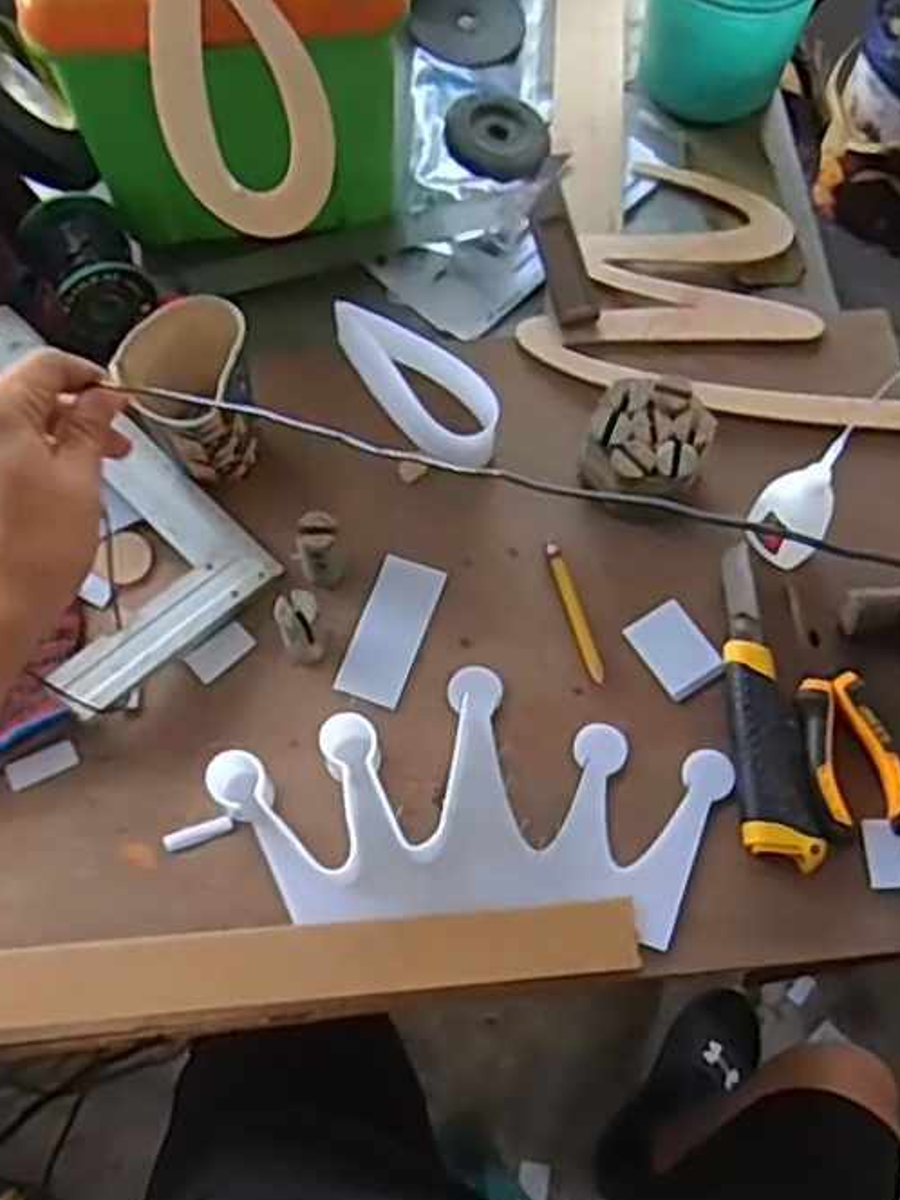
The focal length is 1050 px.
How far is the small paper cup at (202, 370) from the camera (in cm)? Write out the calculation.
Opposite edges: (202, 295), (203, 484)
Actual size across the line of sight ≈ 11.2 cm
Size in the image = sqrt((203 - 202)^2 + (484 - 295)^2) = 189 px
Distance = focal length * actual size / size in the image = 1050 * 11.2 / 189 = 62.2 cm
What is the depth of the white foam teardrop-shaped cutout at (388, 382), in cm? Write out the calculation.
Opposite edges: (337, 301), (493, 458)
Actual size across the line of sight ≈ 14.1 cm
Size in the image = sqrt((493 - 337)^2 + (458 - 301)^2) = 221 px
Distance = focal length * actual size / size in the image = 1050 * 14.1 / 221 = 67.0 cm
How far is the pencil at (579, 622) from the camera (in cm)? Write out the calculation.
Opposite edges: (549, 543), (600, 684)
Actual size across the line of sight ≈ 9.1 cm
Size in the image = sqrt((600 - 549)^2 + (684 - 543)^2) = 150 px
Distance = focal length * actual size / size in the image = 1050 * 9.1 / 150 = 63.7 cm
